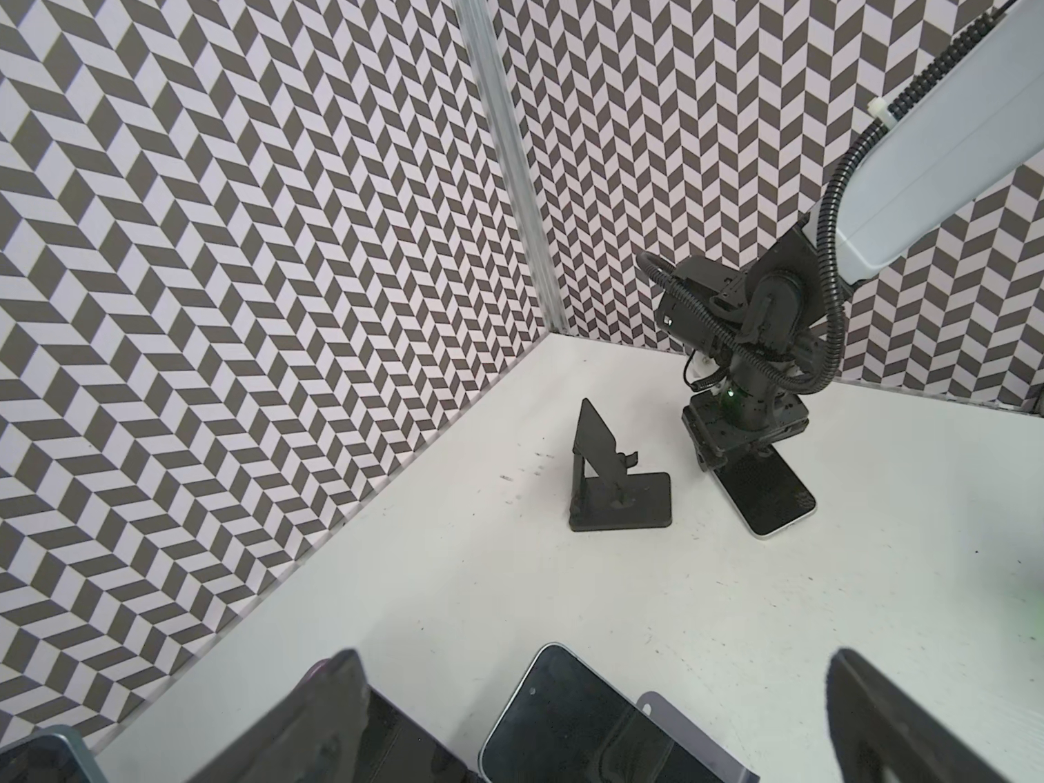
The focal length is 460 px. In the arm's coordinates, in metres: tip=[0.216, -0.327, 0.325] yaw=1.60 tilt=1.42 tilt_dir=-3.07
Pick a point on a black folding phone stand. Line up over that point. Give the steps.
Black folding phone stand: pixel (616, 502)
Spot straight below the gripper: below the picture
Offset right in the picture ≈ -0.023 m
Offset up in the picture ≈ 0.295 m
Picture right, in the arm's axes = (cos(yaw), sin(yaw)) = (cos(1.60), sin(1.60)) = (-0.029, 1.000)
Picture up, in the arm's axes = (-sin(yaw), cos(yaw)) = (-1.000, -0.029)
Move = offset right · picture right + offset up · picture up = -0.023 · (-0.029, 1.000) + 0.295 · (-1.000, -0.029) = (-0.294, -0.032) m
Goal = tip + move = (0.216, -0.327) + (-0.294, -0.032) = (-0.078, -0.359) m
Length of the move = √((-0.294)² + (-0.032)²) = 0.296 m
Lined up before the move (within 0.02 m)? 0.296 ≥ 0.02, so no
